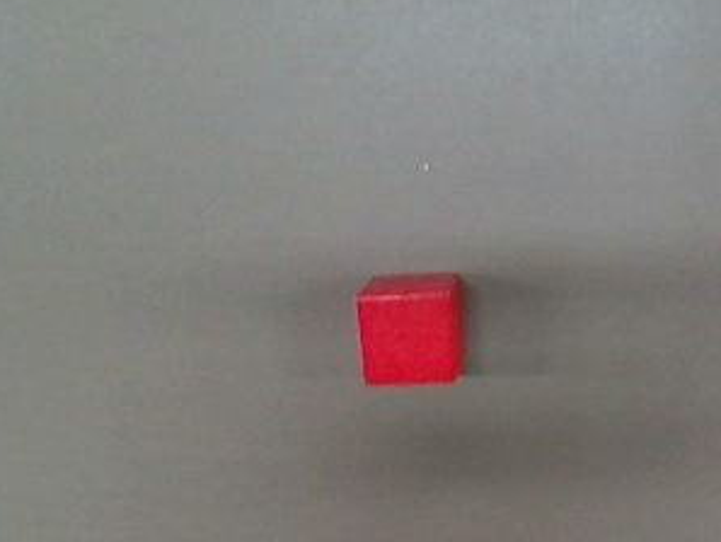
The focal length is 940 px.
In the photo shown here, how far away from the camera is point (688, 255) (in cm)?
49.0

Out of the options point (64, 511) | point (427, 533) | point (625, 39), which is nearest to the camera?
point (625, 39)

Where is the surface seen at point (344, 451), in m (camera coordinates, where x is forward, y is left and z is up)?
(0.549, 0.008, -0.106)

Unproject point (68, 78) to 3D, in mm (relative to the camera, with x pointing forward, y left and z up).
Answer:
(538, 152, 101)

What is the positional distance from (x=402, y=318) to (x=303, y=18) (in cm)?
16.5

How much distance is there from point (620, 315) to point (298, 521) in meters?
0.228

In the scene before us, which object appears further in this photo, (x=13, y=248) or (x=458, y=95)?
(x=13, y=248)

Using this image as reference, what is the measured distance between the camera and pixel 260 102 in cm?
52.0

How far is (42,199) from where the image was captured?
555 millimetres

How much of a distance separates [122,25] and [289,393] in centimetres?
21.6

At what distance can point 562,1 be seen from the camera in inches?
18.88

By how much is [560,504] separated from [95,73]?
349 mm

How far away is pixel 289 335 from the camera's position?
1.779 feet

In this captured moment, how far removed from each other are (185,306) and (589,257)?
0.751ft

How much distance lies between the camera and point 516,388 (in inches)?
20.57

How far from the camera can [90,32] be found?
53.1 centimetres

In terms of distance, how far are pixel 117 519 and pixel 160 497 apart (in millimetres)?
33

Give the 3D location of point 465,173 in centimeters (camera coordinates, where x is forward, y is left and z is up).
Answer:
(50.6, -5.7, 5.2)

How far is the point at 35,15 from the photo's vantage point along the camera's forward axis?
1.753 feet

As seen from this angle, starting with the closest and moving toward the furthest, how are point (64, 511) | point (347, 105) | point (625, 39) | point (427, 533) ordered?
point (625, 39) < point (347, 105) < point (427, 533) < point (64, 511)

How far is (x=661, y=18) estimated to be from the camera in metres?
0.471

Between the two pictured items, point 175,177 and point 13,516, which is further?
point 13,516

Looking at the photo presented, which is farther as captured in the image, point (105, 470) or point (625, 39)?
point (105, 470)
